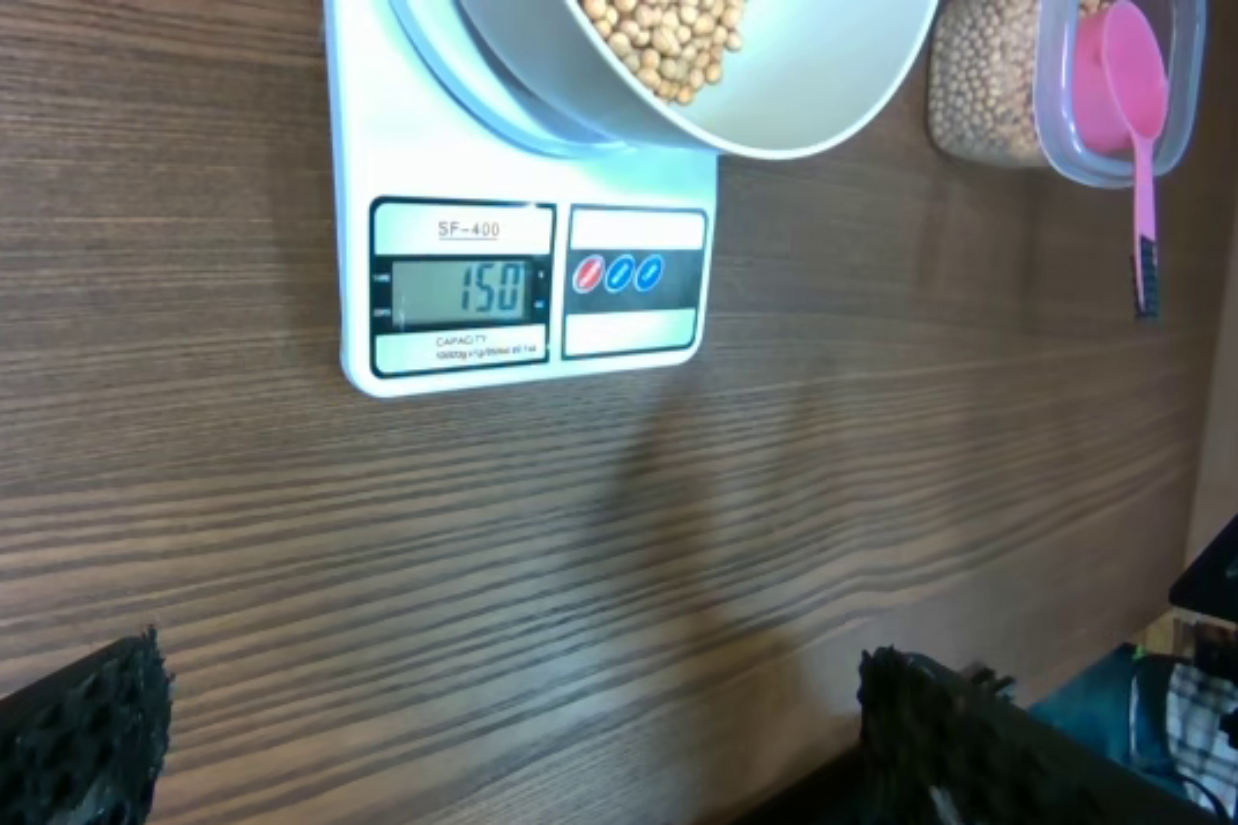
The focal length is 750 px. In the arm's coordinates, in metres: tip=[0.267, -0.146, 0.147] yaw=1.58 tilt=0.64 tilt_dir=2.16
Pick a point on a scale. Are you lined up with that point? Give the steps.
Scale: pixel (523, 227)
Spot straight below the gripper: (249, 470)
Gap right in the image ≈ 0.086 m
Gap up in the image ≈ 0.078 m
Image right, in the arm's axes = (cos(yaw), sin(yaw)) = (cos(1.58), sin(1.58)) = (-0.009, 1.000)
Image up, in the arm's axes = (-sin(yaw), cos(yaw)) = (-1.000, -0.009)
Move = gap right * image right + gap up * image up = 0.086 * (-0.009, 1.000) + 0.078 * (-1.000, -0.009) = (-0.079, 0.085) m
Target = tip + move = (0.267, -0.146) + (-0.079, 0.085) = (0.188, -0.061) m
Length of the move = sqrt((-0.079)^2 + 0.085^2) = 0.116 m
Lined up (within 0.02 m)? 0.116 >= 0.02, so no
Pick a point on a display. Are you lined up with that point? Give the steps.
Display: pixel (446, 290)
Spot straight below the gripper: (249, 470)
Gap right in the image ≈ 0.059 m
Gap up in the image ≈ 0.056 m
Image right, in the arm's axes = (cos(yaw), sin(yaw)) = (cos(1.58), sin(1.58)) = (-0.009, 1.000)
Image up, in the arm's axes = (-sin(yaw), cos(yaw)) = (-1.000, -0.009)
Move = gap right * image right + gap up * image up = 0.059 * (-0.009, 1.000) + 0.056 * (-1.000, -0.009) = (-0.057, 0.058) m
Target = tip + move = (0.267, -0.146) + (-0.057, 0.058) = (0.210, -0.088) m
Length of the move = sqrt((-0.057)^2 + 0.058^2) = 0.081 m
Lined up (within 0.02 m)? 0.081 >= 0.02, so no
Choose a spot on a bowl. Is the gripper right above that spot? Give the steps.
Bowl: pixel (821, 65)
Spot straight below the gripper: (249, 470)
Gap right in the image ≈ 0.160 m
Gap up in the image ≈ 0.128 m
Image right, in the arm's axes = (cos(yaw), sin(yaw)) = (cos(1.58), sin(1.58)) = (-0.009, 1.000)
Image up, in the arm's axes = (-sin(yaw), cos(yaw)) = (-1.000, -0.009)
Move = gap right * image right + gap up * image up = 0.160 * (-0.009, 1.000) + 0.128 * (-1.000, -0.009) = (-0.129, 0.159) m
Target = tip + move = (0.267, -0.146) + (-0.129, 0.159) = (0.138, 0.013) m
Length of the move = sqrt((-0.129)^2 + 0.159^2) = 0.205 m
Lined up (within 0.02 m)? 0.205 >= 0.02, so no
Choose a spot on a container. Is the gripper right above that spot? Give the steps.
Container: pixel (1001, 114)
Spot straight below the gripper: (249, 470)
Gap right in the image ≈ 0.352 m
Gap up in the image ≈ 0.153 m
Image right, in the arm's axes = (cos(yaw), sin(yaw)) = (cos(1.58), sin(1.58)) = (-0.009, 1.000)
Image up, in the arm's axes = (-sin(yaw), cos(yaw)) = (-1.000, -0.009)
Move = gap right * image right + gap up * image up = 0.352 * (-0.009, 1.000) + 0.153 * (-1.000, -0.009) = (-0.156, 0.351) m
Target = tip + move = (0.267, -0.146) + (-0.156, 0.351) = (0.111, 0.205) m
Length of the move = sqrt((-0.156)^2 + 0.351^2) = 0.384 m
Lined up (within 0.02 m)? 0.384 >= 0.02, so no
